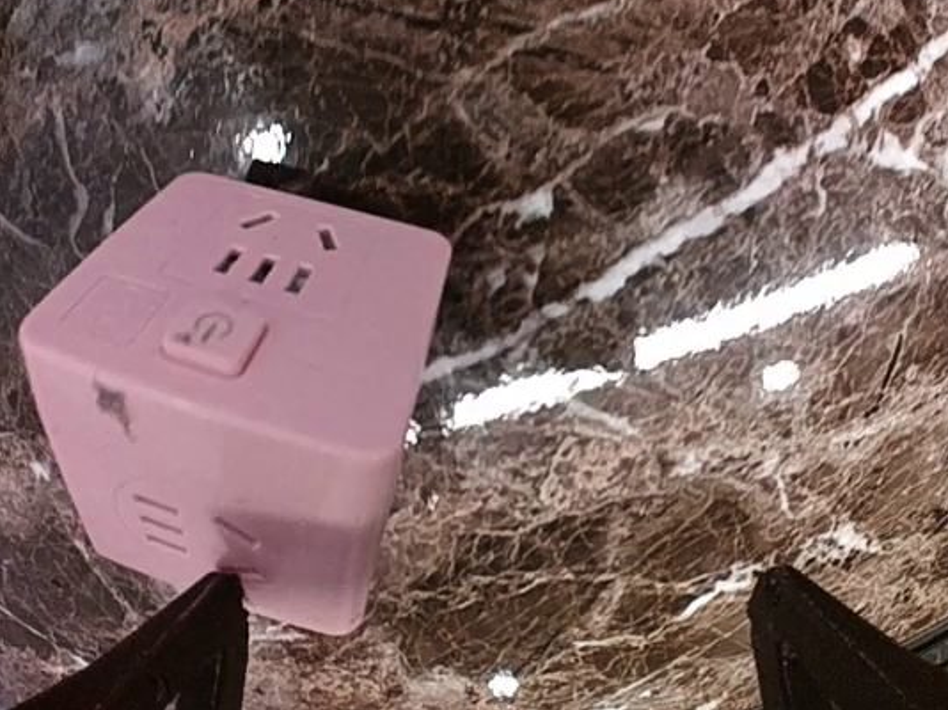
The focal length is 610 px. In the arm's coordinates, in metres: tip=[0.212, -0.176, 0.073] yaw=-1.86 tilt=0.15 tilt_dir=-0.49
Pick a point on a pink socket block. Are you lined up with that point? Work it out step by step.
Pink socket block: at (226, 361)
Where the gripper would land: (496, 439)
Offset right in the image ≈ -0.036 m
Offset up in the image ≈ 0.049 m
Image right, in the arm's axes = (cos(yaw), sin(yaw)) = (cos(-1.86), sin(-1.86)) = (-0.285, -0.958)
Image up, in the arm's axes = (-sin(yaw), cos(yaw)) = (0.958, -0.285)
Move = offset right × image right + offset up × image up = -0.036 × (-0.285, -0.958) + 0.049 × (0.958, -0.285) = (0.057, 0.021) m
New position = tip + move = (0.212, -0.176) + (0.057, 0.021) = (0.269, -0.155) m
Distance to move = √(0.057² + 0.021²) = 0.061 m
Lined up (within 0.02 m)? 0.061 ≥ 0.02, so no
